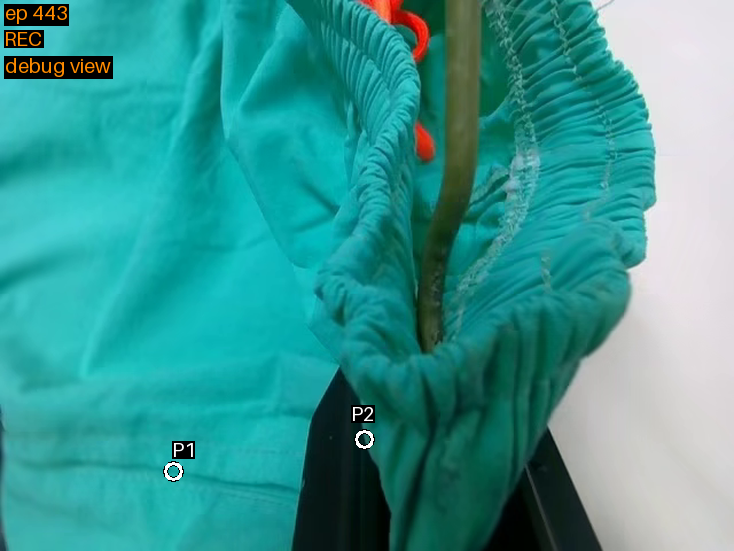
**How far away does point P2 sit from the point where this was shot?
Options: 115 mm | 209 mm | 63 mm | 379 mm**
63 mm

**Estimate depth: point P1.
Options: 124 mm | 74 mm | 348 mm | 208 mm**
124 mm

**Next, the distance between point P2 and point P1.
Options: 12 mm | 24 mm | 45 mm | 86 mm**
86 mm

